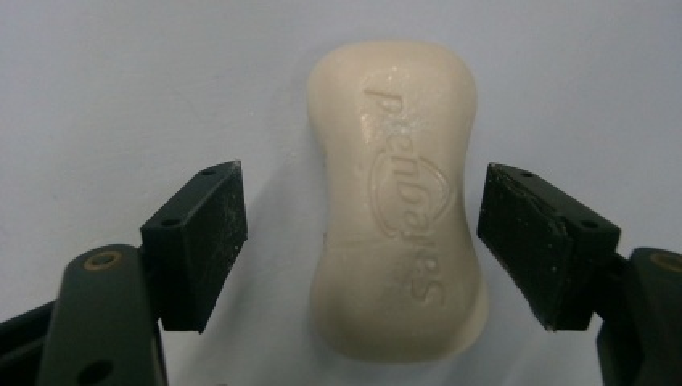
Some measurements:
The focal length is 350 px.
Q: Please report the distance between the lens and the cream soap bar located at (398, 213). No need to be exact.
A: 9cm
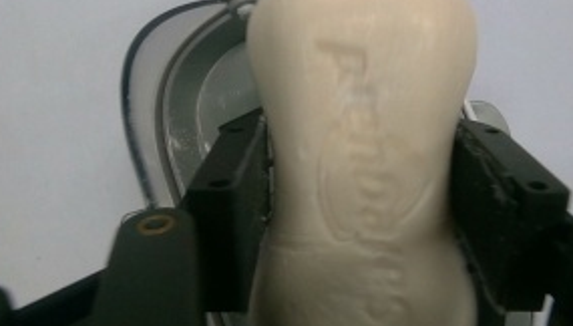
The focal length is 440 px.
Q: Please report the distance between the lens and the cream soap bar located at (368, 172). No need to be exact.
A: 8cm
